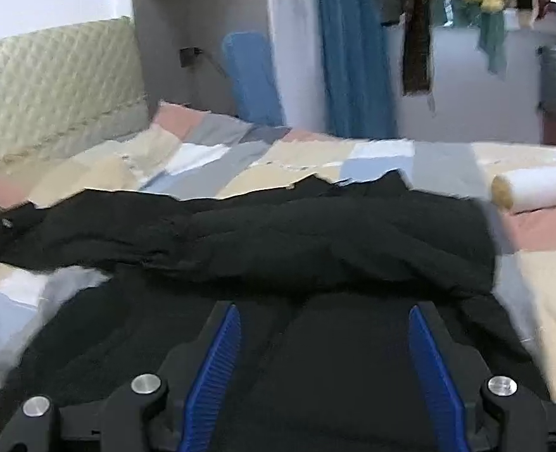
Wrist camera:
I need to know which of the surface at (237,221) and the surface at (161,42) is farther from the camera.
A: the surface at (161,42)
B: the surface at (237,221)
A
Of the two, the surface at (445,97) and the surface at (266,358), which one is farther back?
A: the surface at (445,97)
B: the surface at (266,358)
A
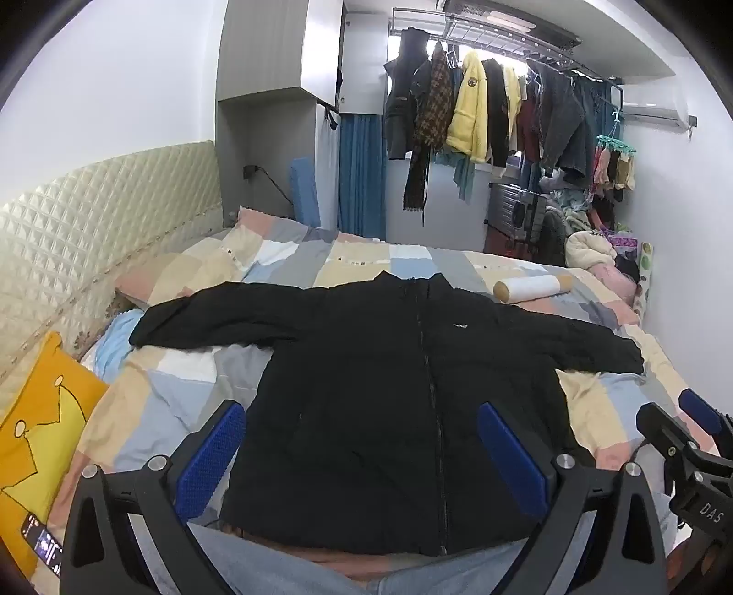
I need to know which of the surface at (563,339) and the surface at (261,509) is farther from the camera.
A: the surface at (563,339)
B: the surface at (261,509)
A
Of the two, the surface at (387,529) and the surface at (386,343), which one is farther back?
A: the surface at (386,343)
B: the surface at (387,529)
A
